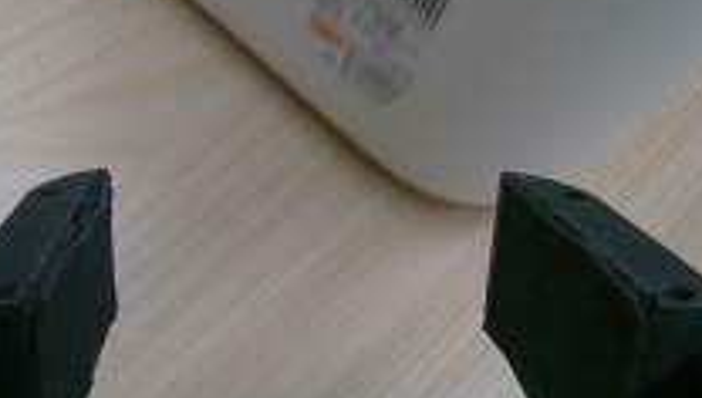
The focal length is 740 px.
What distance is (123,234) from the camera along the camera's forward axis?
159 millimetres

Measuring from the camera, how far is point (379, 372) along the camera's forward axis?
0.521 ft

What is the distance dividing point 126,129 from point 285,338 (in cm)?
6.4

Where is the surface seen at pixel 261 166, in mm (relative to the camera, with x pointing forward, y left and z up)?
(179, 22, 8)

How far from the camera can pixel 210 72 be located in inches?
7.47

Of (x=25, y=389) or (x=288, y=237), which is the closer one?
(x=25, y=389)

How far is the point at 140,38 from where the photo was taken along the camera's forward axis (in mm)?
189

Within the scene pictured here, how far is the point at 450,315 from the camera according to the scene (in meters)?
0.171

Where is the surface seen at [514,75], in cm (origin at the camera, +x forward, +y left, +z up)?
(13.8, -2.9, 2.2)

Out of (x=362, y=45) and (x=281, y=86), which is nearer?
(x=362, y=45)

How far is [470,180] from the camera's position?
0.544ft

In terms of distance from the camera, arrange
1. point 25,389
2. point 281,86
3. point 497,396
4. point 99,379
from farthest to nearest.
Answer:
point 281,86
point 497,396
point 99,379
point 25,389

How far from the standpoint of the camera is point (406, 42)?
0.143 m

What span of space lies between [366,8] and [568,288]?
77 mm

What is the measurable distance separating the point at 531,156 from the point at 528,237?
0.066 metres

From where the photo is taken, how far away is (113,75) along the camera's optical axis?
0.181 metres

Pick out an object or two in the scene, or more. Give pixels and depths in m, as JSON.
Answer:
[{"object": "bin wall", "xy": [578, 8], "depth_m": 0.125}, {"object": "sticker", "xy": [379, 15], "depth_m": 0.143}]
